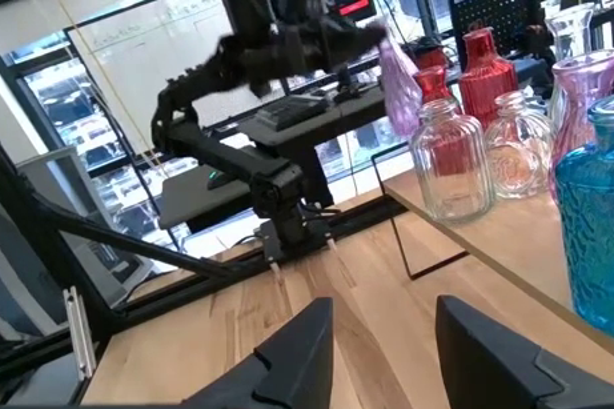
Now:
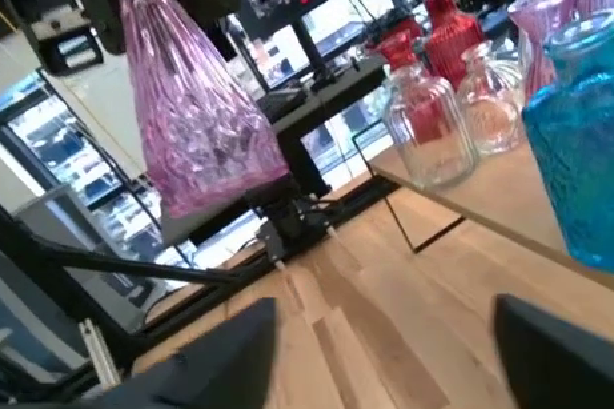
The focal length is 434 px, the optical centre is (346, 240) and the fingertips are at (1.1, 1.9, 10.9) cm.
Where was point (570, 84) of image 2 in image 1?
[606, 151]
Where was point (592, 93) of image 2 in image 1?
out of view
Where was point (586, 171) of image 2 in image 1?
[609, 236]
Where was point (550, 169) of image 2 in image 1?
[574, 228]
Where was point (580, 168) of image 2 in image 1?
[603, 232]
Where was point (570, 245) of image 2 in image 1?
[578, 303]
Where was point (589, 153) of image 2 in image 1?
out of view
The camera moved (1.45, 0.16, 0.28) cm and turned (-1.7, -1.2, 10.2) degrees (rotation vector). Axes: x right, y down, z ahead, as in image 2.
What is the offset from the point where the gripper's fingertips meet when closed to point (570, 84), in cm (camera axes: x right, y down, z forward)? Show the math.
Same point in image 1: (606, 151)
Lens distortion: small
Without the rotation = (606, 151) rotated by (1.7, 1.2, -10.2) degrees = (599, 90)
Disparity in x = 599 - 570 = 29 px
Pixels from centre = 599 - 346 = 253 px
Depth = (focal length * move right - pixels from centre * move ahead) / disparity = (434 * 1.45 - 253 * 0.28) / 29 = (629.3 - 70.84) / 29 = 558.46 / 29 = 19.3 cm
Right of the camera = (x - centre x) * depth / focal length = (570 - 346) * 19.3 / 434 = 10.0 cm
Down from the camera = (y - centre y) * depth / focal length = (84 - 240) * 19.3 / 434 = -6.9 cm
Offset = (right, down, depth) - fingertips = (10.0, -6.9, 19.3) - (1.1, 1.9, 10.9) = (8.9, -8.8, 8.4) cm
Would the fingertips close on that exact spot? no
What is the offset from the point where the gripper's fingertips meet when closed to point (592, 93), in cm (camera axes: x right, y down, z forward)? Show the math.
Same point in image 1: out of view, so can't triangulate
Depth: about 17.5 cm
Right of the camera = (x - centre x) * depth / focal length = (592 - 346) * 17.5 / 434 = 9.9 cm
Down from the camera = (y - centre y) * depth / focal length = (93 - 240) * 17.5 / 434 = -5.9 cm
Offset = (right, down, depth) - fingertips = (9.9, -5.9, 17.5) - (1.1, 1.9, 10.9) = (8.8, -7.8, 6.6) cm
Would the fingertips close on that exact spot? no
